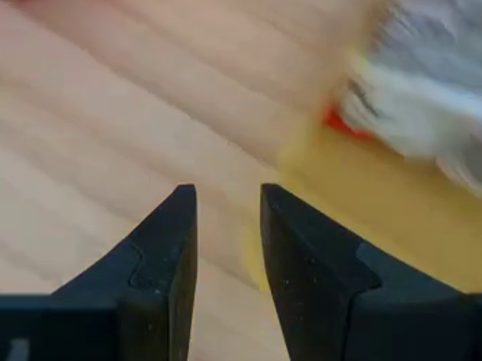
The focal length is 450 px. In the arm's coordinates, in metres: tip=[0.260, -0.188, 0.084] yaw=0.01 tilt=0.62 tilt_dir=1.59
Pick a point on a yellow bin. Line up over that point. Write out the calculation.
Yellow bin: pixel (400, 204)
Spot straight below the gripper: (214, 218)
Offset right in the picture: about 0.088 m
Offset up in the picture: about 0.007 m
Picture right, in the arm's axes = (cos(yaw), sin(yaw)) = (cos(0.01), sin(0.01)) = (1.000, 0.010)
Picture up, in the arm's axes = (-sin(yaw), cos(yaw)) = (-0.010, 1.000)
Move = offset right * picture right + offset up * picture up = 0.088 * (1.000, 0.010) + 0.007 * (-0.010, 1.000) = (0.088, 0.008) m
New position = tip + move = (0.260, -0.188) + (0.088, 0.008) = (0.348, -0.180) m
Length of the move = sqrt(0.088^2 + 0.008^2) = 0.088 m
Lined up before the move (within 0.02 m)? 0.088 >= 0.02, so no
